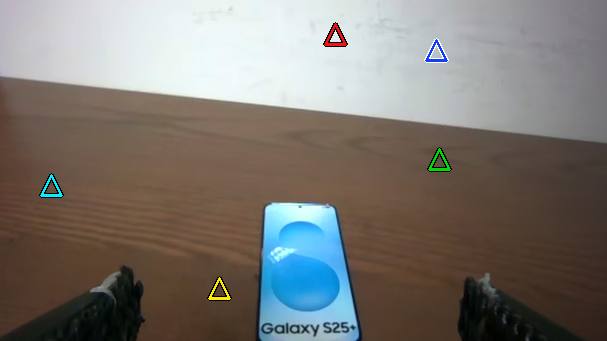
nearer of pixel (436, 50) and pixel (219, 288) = Pixel (219, 288).
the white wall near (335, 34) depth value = 55 cm.
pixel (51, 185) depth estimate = 39 cm.
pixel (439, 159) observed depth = 51 cm.
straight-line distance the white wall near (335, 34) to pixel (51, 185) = 42 cm.
